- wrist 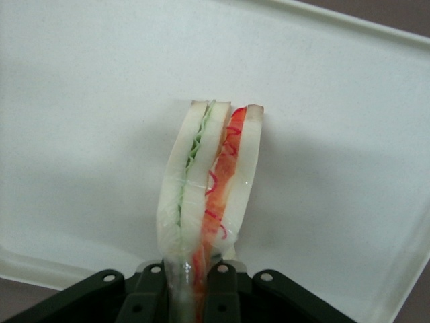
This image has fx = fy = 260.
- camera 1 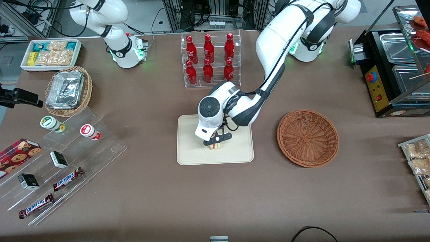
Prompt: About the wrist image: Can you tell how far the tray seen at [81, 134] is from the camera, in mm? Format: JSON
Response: {"answer_mm": 204}

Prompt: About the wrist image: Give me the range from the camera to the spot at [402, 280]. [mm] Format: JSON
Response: {"answer_mm": 232}

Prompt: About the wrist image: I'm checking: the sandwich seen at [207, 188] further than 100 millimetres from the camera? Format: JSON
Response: {"answer": true}

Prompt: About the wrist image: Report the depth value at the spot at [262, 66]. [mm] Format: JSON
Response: {"answer_mm": 185}

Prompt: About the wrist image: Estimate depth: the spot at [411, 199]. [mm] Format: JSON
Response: {"answer_mm": 210}

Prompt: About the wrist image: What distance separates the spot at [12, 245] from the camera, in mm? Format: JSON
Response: {"answer_mm": 235}

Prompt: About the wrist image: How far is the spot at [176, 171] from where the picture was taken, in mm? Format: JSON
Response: {"answer_mm": 137}

